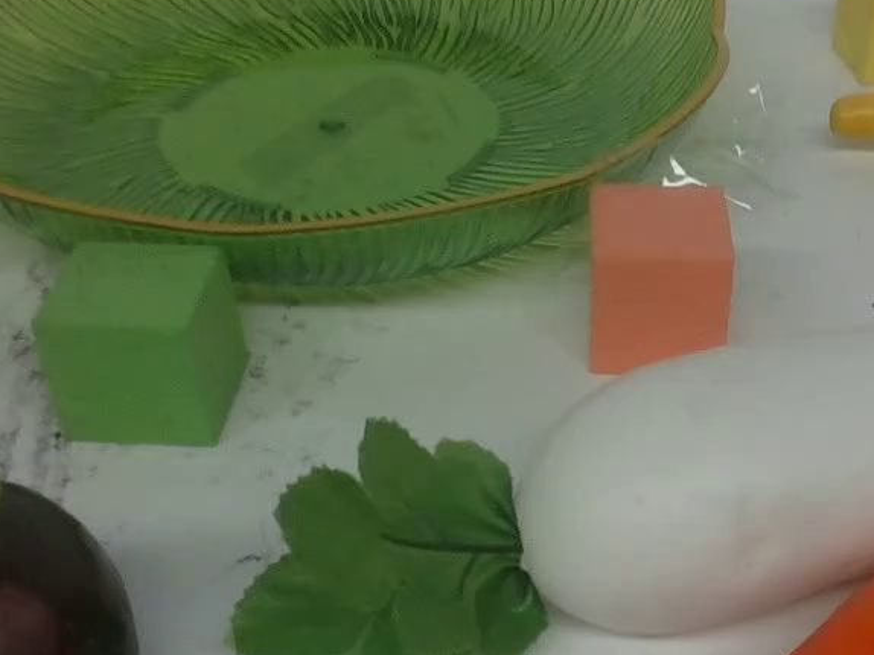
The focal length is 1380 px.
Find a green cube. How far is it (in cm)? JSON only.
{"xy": [139, 328], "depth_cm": 30.6}
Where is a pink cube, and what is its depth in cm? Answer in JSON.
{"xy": [660, 229], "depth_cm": 34.2}
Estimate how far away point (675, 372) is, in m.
0.280
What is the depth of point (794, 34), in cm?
50.2
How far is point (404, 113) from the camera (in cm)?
45.3
